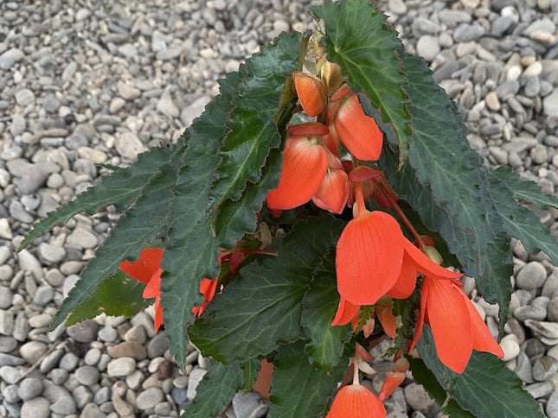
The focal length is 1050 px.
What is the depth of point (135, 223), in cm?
54.4
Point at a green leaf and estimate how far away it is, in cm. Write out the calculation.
Location: (191, 220)
Endpoints: (181, 368), (233, 72)
Size in pixels = sqrt((233 - 181)^2 + (368 - 72)^2) = 301 px
Real size ≈ 14.0 cm
Distance from the camera = focal length * real size / size in pixels = 1050 * 14.0 / 301 = 48.8 cm
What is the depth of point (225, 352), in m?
0.560
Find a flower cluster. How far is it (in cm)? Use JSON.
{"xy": [359, 255], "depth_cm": 48.1}
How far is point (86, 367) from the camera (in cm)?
74.2
